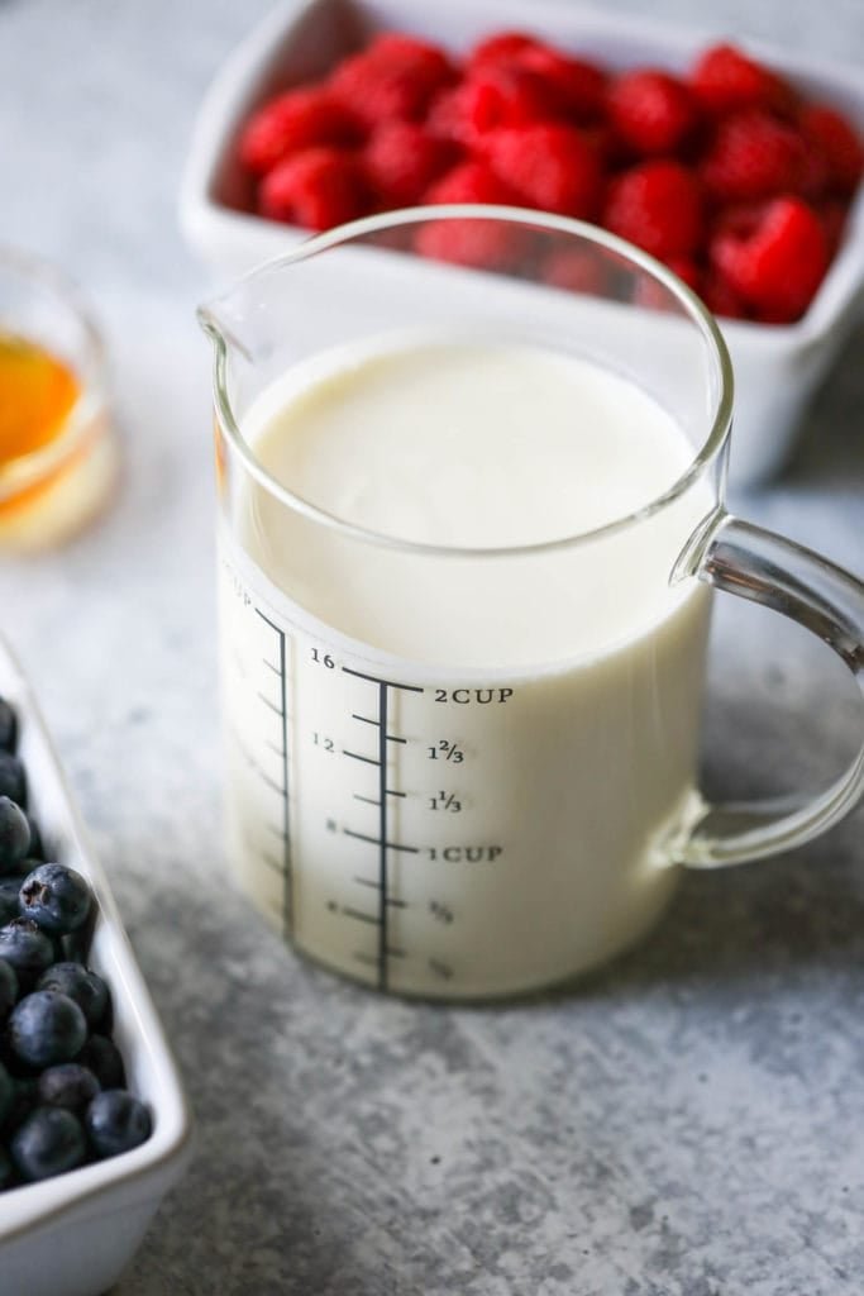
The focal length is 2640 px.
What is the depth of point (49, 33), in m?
0.728
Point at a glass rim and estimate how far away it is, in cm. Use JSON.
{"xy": [502, 215], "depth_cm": 48.5}
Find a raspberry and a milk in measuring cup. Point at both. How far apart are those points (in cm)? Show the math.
Raspberry: pixel (774, 260), depth ~ 57.9 cm
Milk in measuring cup: pixel (461, 667), depth ~ 43.7 cm
Offset in the image plane ~ 11.3 cm
Depth offset = 57.9 - 43.7 = 14.2 cm
Distance = sqrt(offset in the image plane**2 + depth offset**2) = sqrt(11.3**2 + 14.2**2) = 18.1 cm
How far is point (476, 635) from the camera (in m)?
0.440
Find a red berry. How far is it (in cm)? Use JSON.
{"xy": [391, 79], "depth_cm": 62.7}
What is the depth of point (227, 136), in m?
0.616
